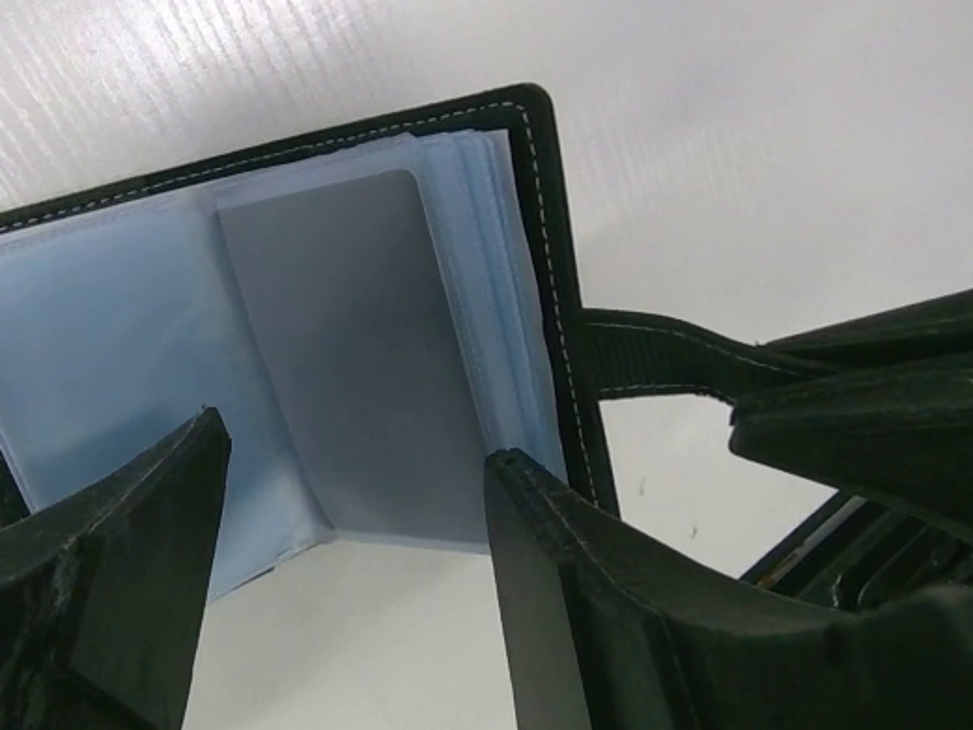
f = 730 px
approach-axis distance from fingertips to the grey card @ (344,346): 0.02 metres
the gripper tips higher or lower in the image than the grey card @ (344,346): lower
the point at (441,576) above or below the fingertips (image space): below
